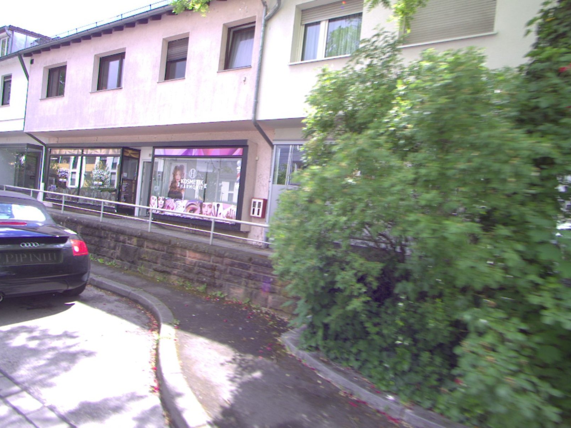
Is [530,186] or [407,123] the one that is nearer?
[530,186]

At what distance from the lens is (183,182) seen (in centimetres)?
1070

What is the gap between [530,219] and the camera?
237cm

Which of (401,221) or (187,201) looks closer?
(401,221)

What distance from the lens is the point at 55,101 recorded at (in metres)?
13.4

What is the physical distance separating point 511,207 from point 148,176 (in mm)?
12425

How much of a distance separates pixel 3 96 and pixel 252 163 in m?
14.5

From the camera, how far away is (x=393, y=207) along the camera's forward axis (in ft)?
7.14

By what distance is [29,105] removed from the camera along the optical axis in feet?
47.2

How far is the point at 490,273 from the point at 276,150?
7395 mm

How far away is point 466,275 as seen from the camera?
2000 mm

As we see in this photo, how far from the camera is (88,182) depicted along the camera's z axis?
668 inches

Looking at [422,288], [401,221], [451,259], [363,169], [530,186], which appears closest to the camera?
[530,186]

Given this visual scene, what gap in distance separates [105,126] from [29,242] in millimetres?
8880

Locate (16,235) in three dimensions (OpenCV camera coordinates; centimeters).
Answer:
(-300, 23, 384)

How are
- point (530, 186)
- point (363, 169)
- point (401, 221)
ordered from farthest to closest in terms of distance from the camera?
point (401, 221), point (363, 169), point (530, 186)

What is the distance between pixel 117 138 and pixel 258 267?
10.6 metres

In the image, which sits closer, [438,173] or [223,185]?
[438,173]

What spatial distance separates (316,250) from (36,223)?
11.7ft

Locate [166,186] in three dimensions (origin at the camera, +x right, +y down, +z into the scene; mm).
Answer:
(-4036, -893, 11842)

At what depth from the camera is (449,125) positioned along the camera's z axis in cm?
211

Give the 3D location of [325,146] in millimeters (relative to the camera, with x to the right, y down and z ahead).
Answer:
(388, -630, 3462)

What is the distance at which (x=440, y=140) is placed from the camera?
2.21m
